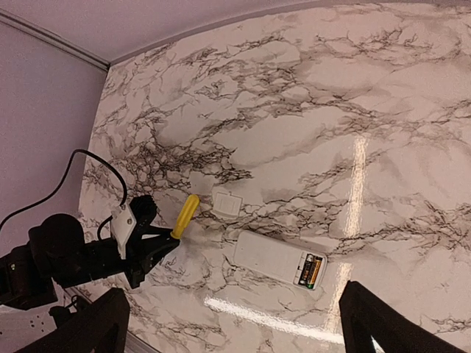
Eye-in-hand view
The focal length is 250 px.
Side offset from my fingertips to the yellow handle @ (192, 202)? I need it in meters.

left by 0.060

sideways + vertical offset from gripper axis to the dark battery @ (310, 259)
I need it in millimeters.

right by 104 / down by 151

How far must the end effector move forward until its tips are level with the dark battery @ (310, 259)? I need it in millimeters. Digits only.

168

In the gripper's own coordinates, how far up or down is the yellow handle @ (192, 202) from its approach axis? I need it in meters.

down by 0.127

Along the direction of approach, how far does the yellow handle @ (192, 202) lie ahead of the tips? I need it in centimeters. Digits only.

27.1

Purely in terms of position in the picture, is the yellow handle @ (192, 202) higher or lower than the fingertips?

higher

